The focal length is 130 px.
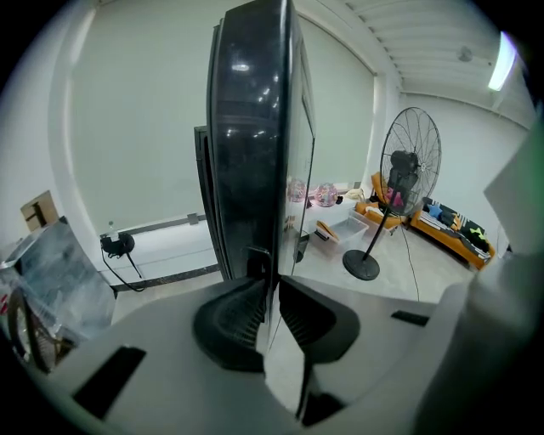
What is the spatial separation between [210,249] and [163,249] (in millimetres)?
346

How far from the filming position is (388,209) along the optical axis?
2.699 feet

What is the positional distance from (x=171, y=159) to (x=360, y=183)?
2.576 meters

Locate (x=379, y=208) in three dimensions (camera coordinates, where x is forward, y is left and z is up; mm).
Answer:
(1602, -1606, 107)

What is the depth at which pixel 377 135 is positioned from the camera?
1483 mm

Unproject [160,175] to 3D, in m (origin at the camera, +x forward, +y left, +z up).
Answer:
(0.684, 0.769, 0.275)

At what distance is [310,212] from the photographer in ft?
4.234

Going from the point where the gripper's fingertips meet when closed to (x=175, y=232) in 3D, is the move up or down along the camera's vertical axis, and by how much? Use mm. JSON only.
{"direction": "down", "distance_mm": 83}

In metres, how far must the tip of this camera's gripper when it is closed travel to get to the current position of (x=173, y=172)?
0.995

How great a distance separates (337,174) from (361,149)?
2.167 ft

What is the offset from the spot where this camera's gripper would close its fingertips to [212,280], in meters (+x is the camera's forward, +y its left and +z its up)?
(0.826, 0.513, -0.489)

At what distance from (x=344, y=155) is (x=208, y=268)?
6.526ft

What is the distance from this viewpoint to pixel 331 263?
1.146 m

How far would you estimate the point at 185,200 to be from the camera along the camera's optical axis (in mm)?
866

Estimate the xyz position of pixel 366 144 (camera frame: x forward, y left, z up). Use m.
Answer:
(1.583, -1.468, 1.125)

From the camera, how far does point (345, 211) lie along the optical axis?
1593mm

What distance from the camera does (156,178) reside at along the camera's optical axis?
0.680 meters

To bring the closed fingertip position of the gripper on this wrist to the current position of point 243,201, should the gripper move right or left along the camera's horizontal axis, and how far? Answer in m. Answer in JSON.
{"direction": "left", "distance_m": 0.030}

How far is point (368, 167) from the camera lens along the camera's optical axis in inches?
69.85

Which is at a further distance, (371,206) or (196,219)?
(371,206)

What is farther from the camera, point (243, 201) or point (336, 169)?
point (336, 169)

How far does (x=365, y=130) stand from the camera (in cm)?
144.3

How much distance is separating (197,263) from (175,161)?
2.593 ft

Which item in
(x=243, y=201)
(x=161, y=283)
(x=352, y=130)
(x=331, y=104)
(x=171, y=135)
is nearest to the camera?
(x=243, y=201)

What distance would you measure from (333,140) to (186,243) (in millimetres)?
1747

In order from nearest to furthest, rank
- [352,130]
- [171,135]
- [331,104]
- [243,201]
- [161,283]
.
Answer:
[243,201] < [171,135] < [161,283] < [331,104] < [352,130]

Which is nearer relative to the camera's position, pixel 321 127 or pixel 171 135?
pixel 171 135
